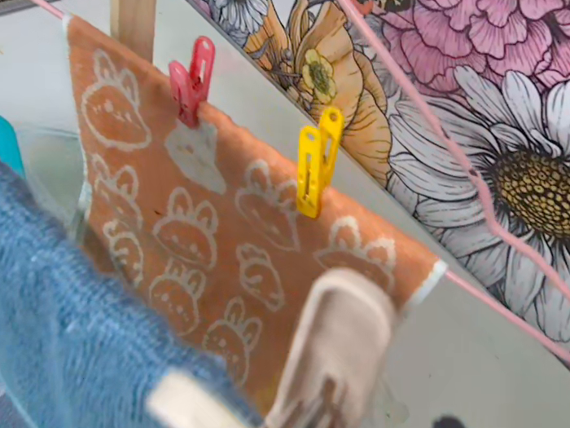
What's the distance to the spot at pixel x=199, y=243 from the camera position? In centimeters, please. Leave out the unit.
39.1

How long would a straight line from the orange bunny towel at x=211, y=214 to the red clothespin at x=191, y=81 be? In centimeters, please. Leave out the unit.
11.1

Which is the far one, the red clothespin at x=191, y=81 or the spot at pixel x=470, y=126?
spot at pixel x=470, y=126

Distance between the spot at pixel x=470, y=126 and the spot at pixel x=315, y=235 please
In centimeters, please. Leave out the unit.
28.4

The orange bunny towel at x=211, y=214 is how far from the camera? In centimeters, please. Leave out the unit.
37.5

Which one is less deep in the scene, the spot at pixel x=414, y=147 or the spot at pixel x=315, y=235?
spot at pixel x=315, y=235

